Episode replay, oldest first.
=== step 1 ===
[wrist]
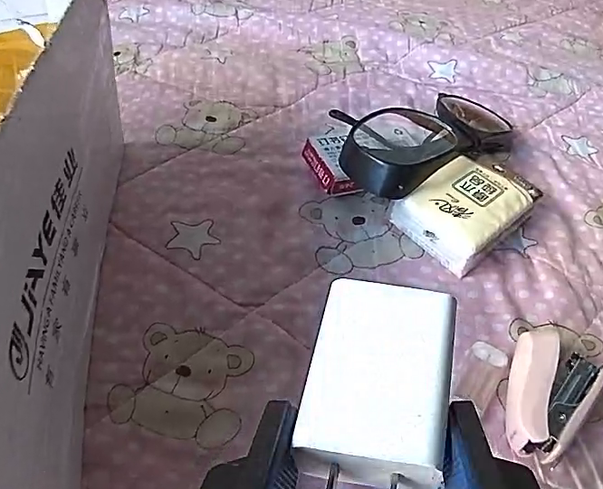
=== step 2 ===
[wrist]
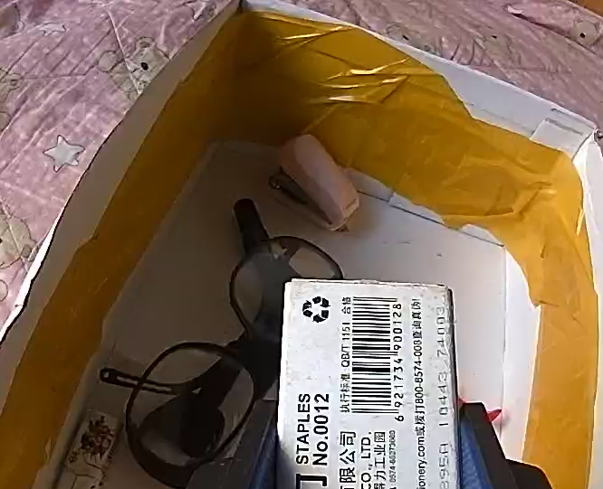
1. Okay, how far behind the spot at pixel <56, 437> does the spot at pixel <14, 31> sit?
7.1 in
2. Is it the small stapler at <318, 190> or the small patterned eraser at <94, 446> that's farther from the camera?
the small stapler
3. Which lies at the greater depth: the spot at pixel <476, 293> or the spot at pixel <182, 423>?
the spot at pixel <476, 293>
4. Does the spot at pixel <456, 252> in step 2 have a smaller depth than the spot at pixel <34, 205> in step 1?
no
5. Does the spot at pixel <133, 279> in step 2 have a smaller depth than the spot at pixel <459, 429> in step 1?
no
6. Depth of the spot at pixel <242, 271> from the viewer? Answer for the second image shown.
10.5 in
